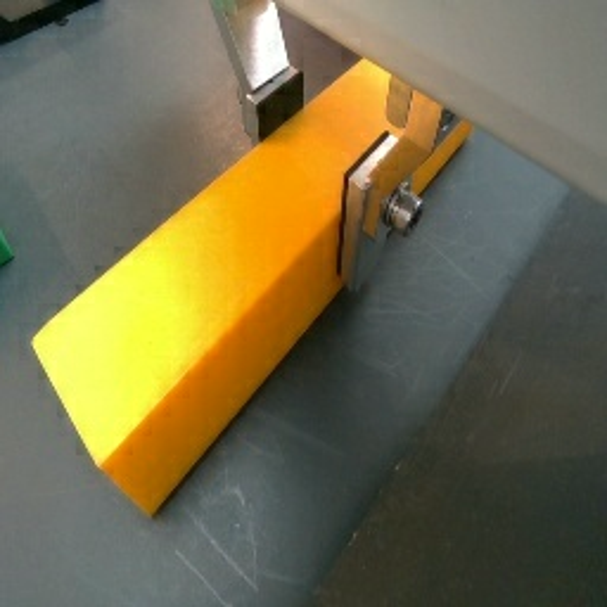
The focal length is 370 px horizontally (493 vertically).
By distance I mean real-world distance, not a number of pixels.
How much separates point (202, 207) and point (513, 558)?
4.23 inches

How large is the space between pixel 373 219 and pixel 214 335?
5.3 centimetres

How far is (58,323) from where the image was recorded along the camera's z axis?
101 millimetres

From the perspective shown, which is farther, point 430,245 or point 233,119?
point 233,119

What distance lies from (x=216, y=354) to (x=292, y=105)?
7.7 cm

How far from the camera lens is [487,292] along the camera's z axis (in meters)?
0.16

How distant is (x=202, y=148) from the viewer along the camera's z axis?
18.4 centimetres

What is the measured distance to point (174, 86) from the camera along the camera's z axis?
8.02 inches

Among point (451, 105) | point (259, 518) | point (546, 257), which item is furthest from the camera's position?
point (546, 257)

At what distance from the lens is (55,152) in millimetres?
179

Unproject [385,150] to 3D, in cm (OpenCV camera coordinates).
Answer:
(2.6, -3.4, 10.9)

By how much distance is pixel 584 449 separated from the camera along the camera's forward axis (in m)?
0.09

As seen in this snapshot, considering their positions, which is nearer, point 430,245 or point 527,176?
point 430,245

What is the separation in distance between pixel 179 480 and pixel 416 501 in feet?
0.23

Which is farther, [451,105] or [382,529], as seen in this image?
[382,529]

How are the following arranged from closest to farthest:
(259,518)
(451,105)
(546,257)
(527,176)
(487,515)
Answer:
(451,105) → (487,515) → (259,518) → (546,257) → (527,176)

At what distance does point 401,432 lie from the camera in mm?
130

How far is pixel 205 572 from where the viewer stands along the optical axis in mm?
110

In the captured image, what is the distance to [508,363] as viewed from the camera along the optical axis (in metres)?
0.12

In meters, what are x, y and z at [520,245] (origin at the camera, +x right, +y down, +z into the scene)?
(0.102, -0.020, 0.168)

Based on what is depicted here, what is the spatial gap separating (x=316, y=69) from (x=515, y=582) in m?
0.20

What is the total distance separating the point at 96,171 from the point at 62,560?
12.6 cm

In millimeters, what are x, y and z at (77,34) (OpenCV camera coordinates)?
(-132, -122, 221)
